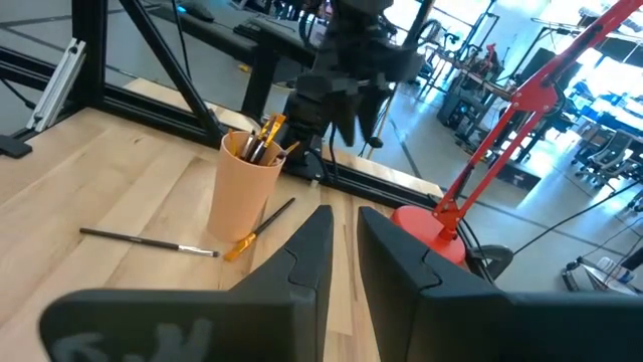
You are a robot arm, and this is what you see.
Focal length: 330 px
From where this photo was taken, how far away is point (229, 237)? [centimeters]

About 42.1 centimeters.

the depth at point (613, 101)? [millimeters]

4188 millimeters from the camera.

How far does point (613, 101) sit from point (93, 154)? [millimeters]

That's roughly 5672 millimeters.

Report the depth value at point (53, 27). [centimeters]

254.9 centimeters, roughly.

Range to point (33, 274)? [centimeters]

About 30.2 centimeters.

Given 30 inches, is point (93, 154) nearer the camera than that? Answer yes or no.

yes

